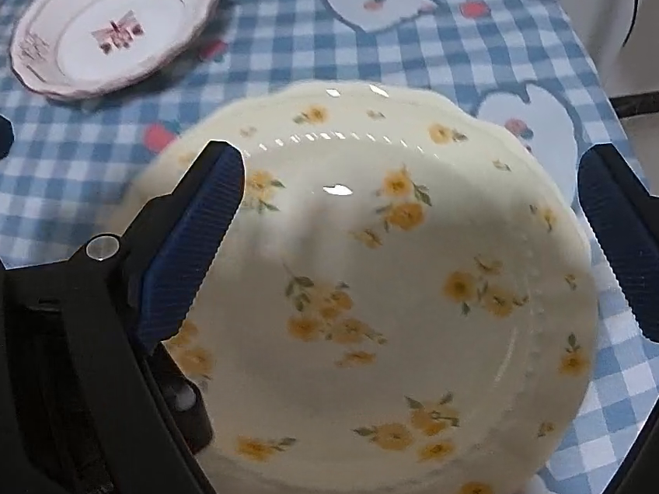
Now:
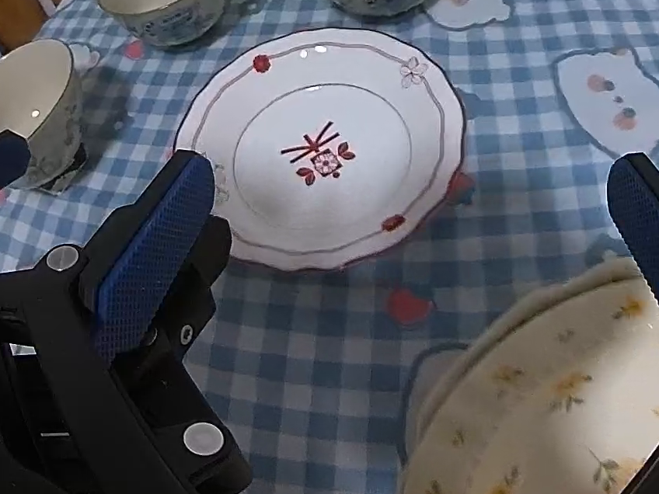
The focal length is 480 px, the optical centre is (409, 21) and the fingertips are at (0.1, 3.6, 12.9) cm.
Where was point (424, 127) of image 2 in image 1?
[193, 4]
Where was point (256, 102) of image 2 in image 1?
[81, 2]
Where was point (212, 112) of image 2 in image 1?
[46, 7]
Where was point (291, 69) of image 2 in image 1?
out of view
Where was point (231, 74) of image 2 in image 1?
out of view
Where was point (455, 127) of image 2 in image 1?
out of view
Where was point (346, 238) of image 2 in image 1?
[115, 74]
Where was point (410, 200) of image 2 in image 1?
[167, 49]
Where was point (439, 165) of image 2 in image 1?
[192, 23]
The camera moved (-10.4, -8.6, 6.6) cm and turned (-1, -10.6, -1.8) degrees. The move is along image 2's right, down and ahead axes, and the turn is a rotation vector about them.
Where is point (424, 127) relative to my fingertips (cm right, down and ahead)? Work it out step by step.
In image 1: (193, 4)
Lens distortion: significant, but it mostly cancels in the depth
Corrected for the turn = (193, 4) rotated by (1, 10.6, 1.8) degrees = (293, -8)
Parallax in y = -8 - 127 = -135 px
Pixels from centre = -8 - 21 = -29 px
Depth = (focal length × move down - pixels from centre × move ahead) / parallax = (480 × (-8.6) - (-29) × 6.6) / (-135) = (-4128 - (-191.4)) / (-135) = -3936.6 / (-135) = 29.2 cm
Right of the camera ≈ 0.9 cm
Down from the camera ≈ 6.6 cm
Offset = (right, down, depth) - fingertips = (0.9, 6.6, 29.2) - (0.1, 3.6, 12.9) = (0.8, 3.0, 16.3) cm
Between the fingers? no
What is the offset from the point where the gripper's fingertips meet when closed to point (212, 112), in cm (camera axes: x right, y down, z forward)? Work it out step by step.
In image 1: (46, 7)
Lens distortion: too large to triangulate
Depth by eye ≈ 29.2 cm
Right of the camera ≈ -12.9 cm
Down from the camera ≈ 6.0 cm
Offset = (right, down, depth) - fingertips = (-12.9, 6.0, 29.2) - (0.1, 3.6, 12.9) = (-13.0, 2.4, 16.3) cm
Between the fingers? no
